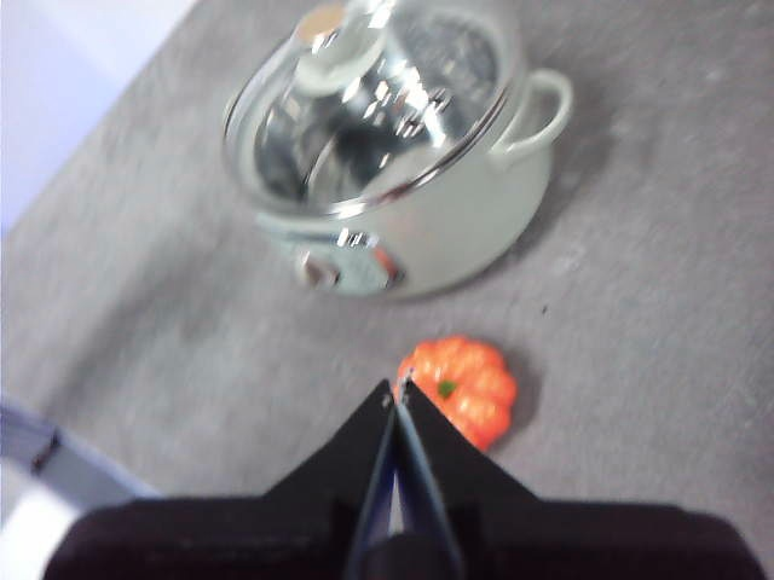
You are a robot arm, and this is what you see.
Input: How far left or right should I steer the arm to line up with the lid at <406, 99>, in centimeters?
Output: Right: 1.0 centimeters
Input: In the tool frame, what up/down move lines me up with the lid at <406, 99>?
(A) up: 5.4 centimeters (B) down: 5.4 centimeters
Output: A
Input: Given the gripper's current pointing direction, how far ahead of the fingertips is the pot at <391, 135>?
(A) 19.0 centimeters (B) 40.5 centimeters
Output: B
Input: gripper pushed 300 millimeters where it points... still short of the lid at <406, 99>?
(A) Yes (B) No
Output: A
